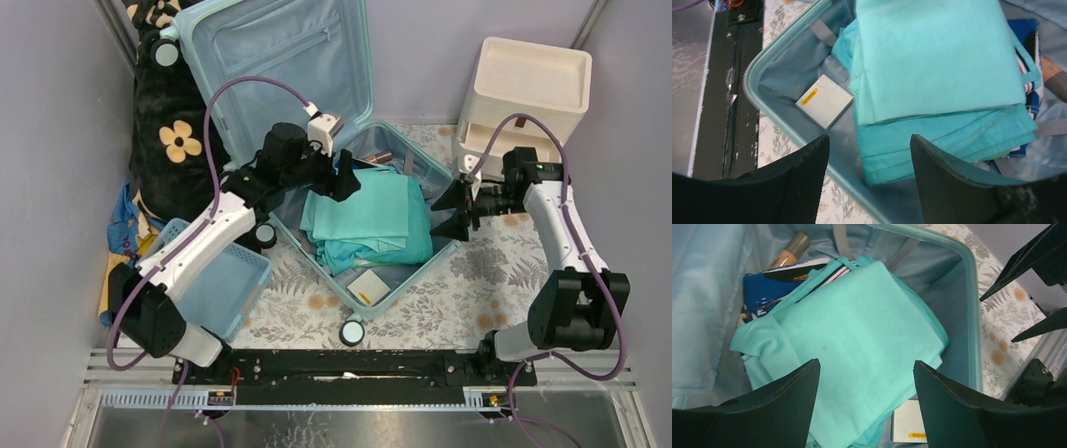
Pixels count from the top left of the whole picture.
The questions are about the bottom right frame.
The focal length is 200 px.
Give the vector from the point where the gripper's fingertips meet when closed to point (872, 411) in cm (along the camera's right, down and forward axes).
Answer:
(0.4, 7.7, 11.2)

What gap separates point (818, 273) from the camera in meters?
0.320

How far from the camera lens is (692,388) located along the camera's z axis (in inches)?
9.37

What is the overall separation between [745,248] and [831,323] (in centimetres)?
19.5

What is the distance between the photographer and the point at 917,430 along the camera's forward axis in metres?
0.376

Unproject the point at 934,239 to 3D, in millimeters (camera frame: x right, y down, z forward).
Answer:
(121, -186, 375)

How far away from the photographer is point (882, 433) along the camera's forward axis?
36.5cm

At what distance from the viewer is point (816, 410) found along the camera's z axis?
0.766 ft

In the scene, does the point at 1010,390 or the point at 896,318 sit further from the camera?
the point at 1010,390

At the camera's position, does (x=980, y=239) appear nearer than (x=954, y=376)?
No

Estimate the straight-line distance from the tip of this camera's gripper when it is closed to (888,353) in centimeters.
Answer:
13.0

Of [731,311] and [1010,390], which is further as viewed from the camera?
[1010,390]

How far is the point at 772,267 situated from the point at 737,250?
0.076 meters

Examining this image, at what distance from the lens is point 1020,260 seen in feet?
0.724

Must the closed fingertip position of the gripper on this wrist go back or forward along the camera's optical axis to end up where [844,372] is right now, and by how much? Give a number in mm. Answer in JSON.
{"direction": "forward", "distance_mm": 106}

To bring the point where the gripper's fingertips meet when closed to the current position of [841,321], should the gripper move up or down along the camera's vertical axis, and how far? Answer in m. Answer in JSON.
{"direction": "up", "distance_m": 0.040}

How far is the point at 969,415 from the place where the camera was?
0.067 meters

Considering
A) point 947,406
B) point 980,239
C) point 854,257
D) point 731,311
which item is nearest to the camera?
point 947,406

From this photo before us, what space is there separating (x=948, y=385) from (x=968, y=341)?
29.9 cm

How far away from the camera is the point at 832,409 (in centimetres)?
24.7

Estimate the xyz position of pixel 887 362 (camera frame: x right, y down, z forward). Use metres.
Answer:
(0.022, 0.032, 0.273)

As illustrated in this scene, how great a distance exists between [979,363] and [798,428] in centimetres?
32.3

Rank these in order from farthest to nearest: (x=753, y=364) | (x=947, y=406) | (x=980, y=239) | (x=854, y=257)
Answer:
1. (x=980, y=239)
2. (x=854, y=257)
3. (x=753, y=364)
4. (x=947, y=406)

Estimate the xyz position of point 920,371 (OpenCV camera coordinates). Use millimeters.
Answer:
(32, 21, 130)

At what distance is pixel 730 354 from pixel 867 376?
23.0 cm

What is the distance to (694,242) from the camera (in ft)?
0.802
